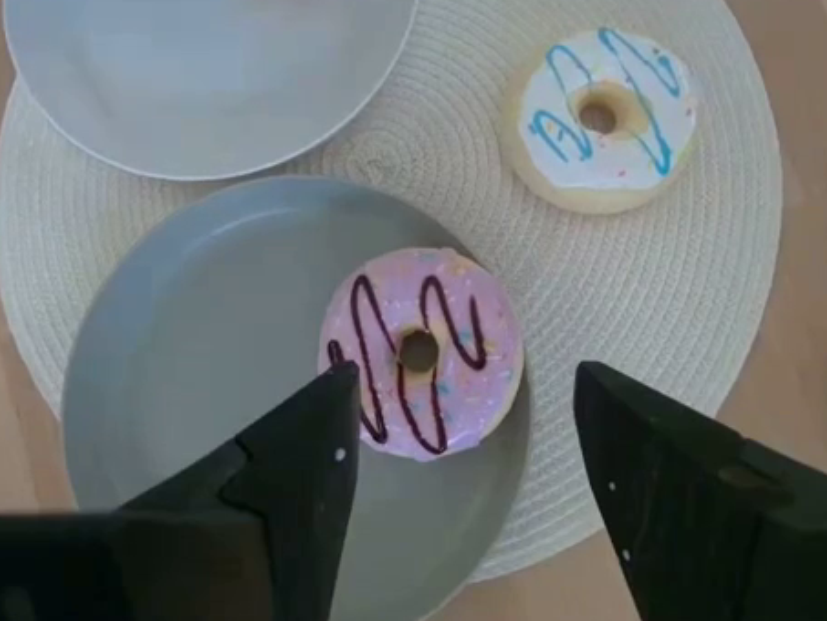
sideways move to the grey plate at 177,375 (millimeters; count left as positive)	113
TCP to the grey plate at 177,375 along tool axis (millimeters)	131
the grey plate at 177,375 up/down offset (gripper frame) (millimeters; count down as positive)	64
